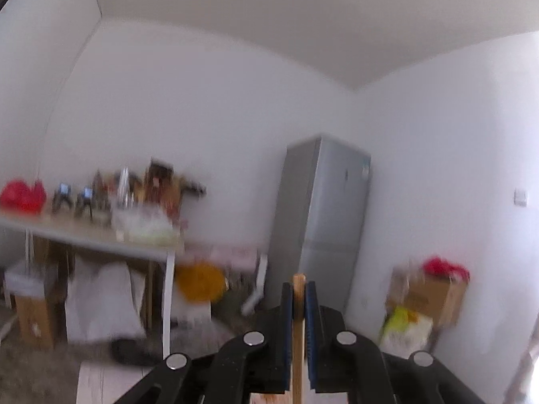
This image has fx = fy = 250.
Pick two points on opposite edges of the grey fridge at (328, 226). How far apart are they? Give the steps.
Real size ≈ 81.1 cm
Edges: (274, 217), (361, 232)
Size in pixels = √((361 - 274)² + (232 - 217)²) = 88 px
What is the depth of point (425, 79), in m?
1.752
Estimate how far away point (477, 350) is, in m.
1.099
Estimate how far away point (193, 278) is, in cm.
162.0
